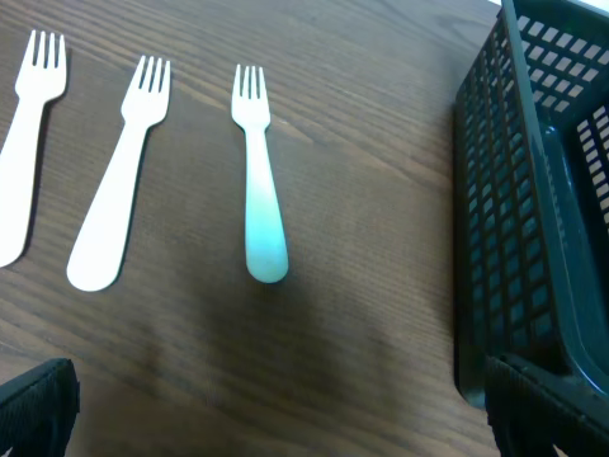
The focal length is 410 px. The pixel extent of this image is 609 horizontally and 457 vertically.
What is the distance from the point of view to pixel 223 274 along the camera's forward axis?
212mm

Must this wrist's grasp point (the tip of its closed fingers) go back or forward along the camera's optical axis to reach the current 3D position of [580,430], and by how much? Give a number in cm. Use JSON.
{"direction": "back", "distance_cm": 2.8}

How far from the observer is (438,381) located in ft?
0.700

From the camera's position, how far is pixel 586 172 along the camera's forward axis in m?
0.318

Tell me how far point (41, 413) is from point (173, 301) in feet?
0.385

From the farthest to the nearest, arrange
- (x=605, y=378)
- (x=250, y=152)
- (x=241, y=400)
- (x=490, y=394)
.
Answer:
1. (x=250, y=152)
2. (x=241, y=400)
3. (x=605, y=378)
4. (x=490, y=394)

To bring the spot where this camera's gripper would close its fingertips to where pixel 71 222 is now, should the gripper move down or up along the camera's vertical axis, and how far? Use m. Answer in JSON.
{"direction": "up", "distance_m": 0.037}

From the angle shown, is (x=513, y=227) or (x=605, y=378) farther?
(x=513, y=227)

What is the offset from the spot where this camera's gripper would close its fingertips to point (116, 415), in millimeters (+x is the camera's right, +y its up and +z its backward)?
(-73, -43, -70)

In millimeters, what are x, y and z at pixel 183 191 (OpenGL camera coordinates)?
(-69, 21, -232)

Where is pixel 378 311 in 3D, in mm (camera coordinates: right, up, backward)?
(40, -45, -226)

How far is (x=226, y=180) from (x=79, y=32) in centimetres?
15.9

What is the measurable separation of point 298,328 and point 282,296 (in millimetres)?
19

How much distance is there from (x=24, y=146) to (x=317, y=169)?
0.169 metres

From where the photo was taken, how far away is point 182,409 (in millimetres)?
173

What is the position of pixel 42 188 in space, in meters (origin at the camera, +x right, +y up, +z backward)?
(-0.137, 0.021, -0.209)

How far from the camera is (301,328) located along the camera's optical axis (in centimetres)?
20.8

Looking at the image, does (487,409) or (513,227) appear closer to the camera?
(487,409)

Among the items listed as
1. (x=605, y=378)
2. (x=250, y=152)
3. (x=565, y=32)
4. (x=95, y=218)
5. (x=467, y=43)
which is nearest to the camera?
(x=605, y=378)

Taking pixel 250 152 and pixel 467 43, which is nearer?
pixel 250 152

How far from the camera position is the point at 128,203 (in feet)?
0.705

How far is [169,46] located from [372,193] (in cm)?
18.3

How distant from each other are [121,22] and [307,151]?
0.172 metres

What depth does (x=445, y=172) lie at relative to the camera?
12.04 inches

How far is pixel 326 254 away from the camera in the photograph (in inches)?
9.32

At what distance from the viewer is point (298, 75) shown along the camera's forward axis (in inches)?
12.61

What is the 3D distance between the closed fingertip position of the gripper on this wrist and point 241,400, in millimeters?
100
